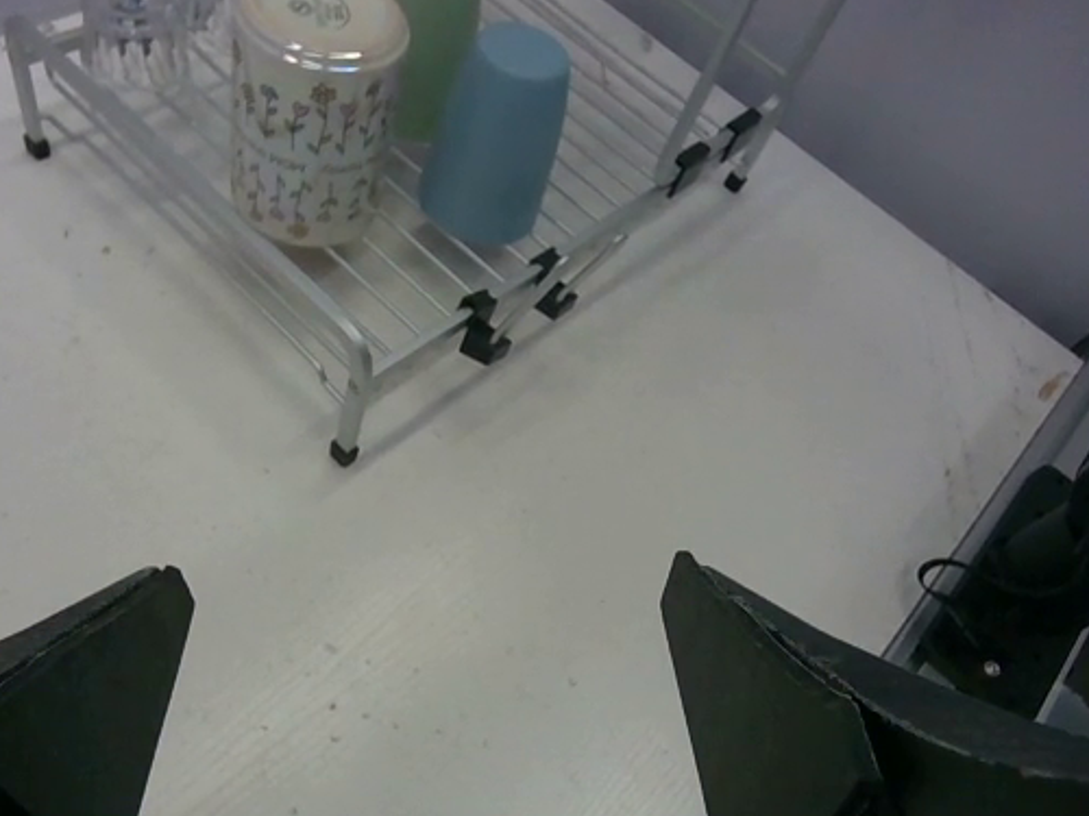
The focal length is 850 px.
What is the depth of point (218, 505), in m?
0.45
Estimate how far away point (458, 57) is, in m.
0.51
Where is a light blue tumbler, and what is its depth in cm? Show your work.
Location: (491, 157)
Edge pixels: (465, 239), (535, 29)
Apparent span = √((535 − 465)² + (239 − 29)²) = 221 px
True span ≈ 12.0 cm
Distance from the camera = focal length × true span ÷ apparent span = 850 × 12.0 ÷ 221 = 46.2 cm
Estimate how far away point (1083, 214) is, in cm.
66.2
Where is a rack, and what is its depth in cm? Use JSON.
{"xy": [390, 307], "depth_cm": 51.3}
